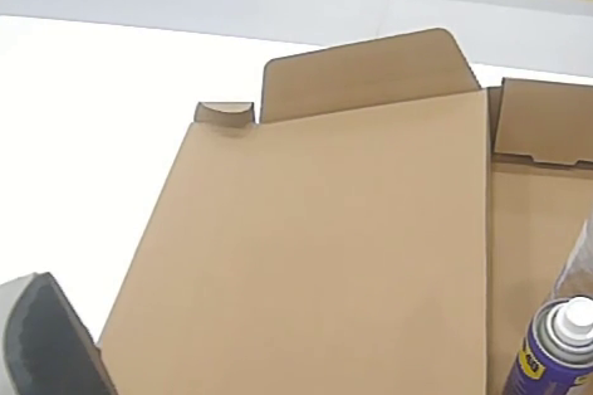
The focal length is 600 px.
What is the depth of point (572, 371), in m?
0.326
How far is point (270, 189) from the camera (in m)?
0.491
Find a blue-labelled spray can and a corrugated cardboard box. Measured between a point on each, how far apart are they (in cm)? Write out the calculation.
Blue-labelled spray can: pixel (565, 341), depth ~ 31.9 cm
Corrugated cardboard box: pixel (342, 268), depth ~ 42.2 cm
Gap across the image ~ 13.0 cm
Depth gap = 42.2 - 31.9 = 10.3 cm
Total distance = sqrt(gap across the image**2 + depth gap**2) = sqrt(13.0**2 + 10.3**2) = 16.6 cm
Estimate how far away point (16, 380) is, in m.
0.089
